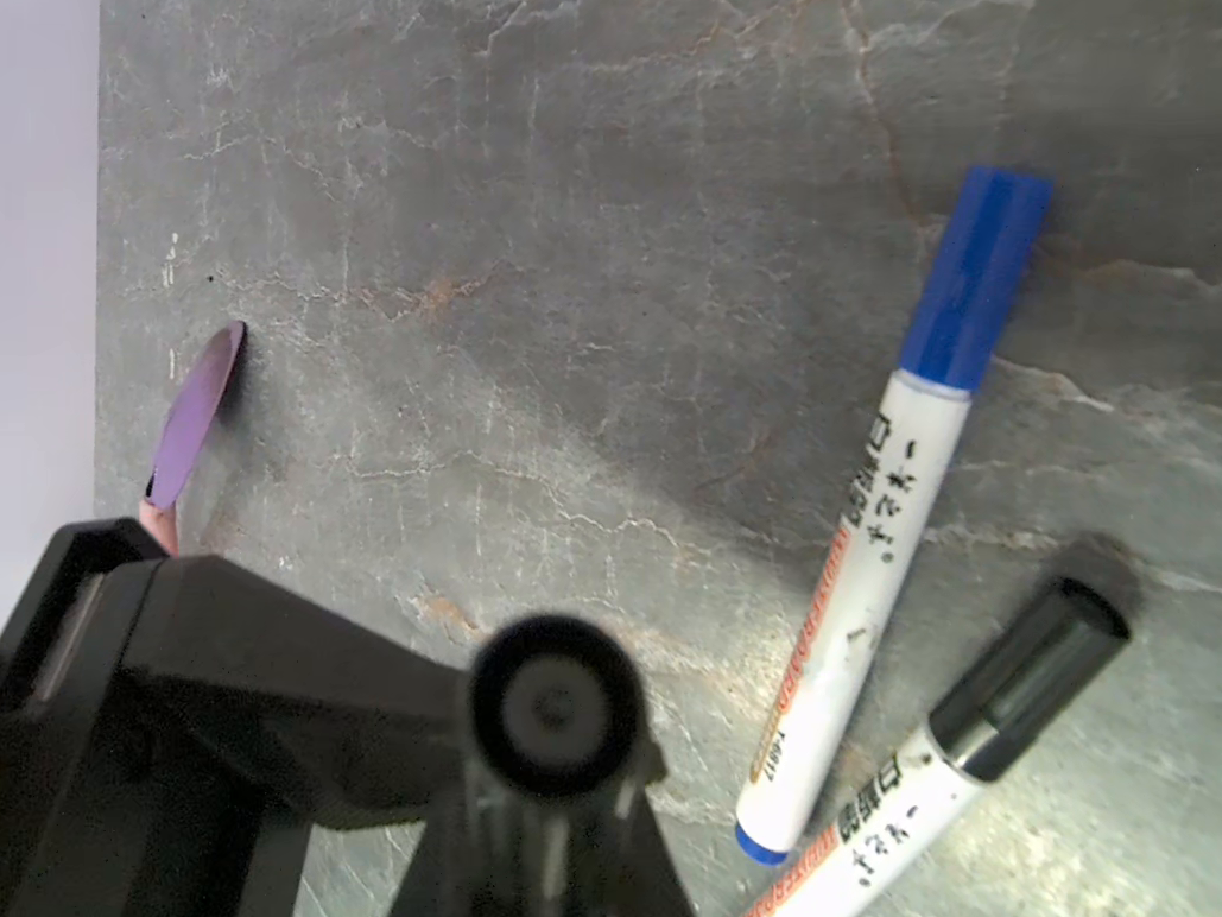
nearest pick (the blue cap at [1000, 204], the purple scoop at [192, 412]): blue cap
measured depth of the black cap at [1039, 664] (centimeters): 12.6
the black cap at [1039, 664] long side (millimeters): 36
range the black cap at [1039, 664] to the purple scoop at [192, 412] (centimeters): 35.7
